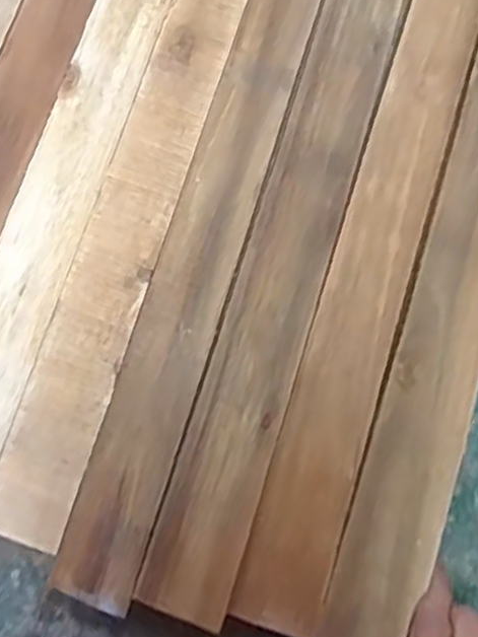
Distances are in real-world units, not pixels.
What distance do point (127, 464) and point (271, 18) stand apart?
32.7 centimetres

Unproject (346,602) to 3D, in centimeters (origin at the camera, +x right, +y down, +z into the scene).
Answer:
(6.0, 16.0, 45.6)

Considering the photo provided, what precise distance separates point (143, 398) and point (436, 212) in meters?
0.234

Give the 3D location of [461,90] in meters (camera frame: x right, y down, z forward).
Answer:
(0.160, -0.166, 0.492)

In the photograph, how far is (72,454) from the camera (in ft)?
1.470

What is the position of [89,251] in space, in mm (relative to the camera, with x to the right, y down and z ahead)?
(-101, -47, 458)

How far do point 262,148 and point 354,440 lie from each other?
20.0 centimetres

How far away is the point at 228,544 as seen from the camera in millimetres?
453

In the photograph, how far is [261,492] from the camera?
45.7 centimetres

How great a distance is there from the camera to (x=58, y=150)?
18.12 inches

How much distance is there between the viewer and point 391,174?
48.1 centimetres

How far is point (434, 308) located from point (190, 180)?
0.182 meters

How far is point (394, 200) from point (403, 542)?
0.212 metres

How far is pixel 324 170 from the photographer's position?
1.566 feet

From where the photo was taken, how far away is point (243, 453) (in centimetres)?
45.7

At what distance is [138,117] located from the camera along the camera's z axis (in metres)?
0.468

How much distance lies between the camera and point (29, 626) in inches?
18.13

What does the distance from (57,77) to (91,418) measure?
238mm
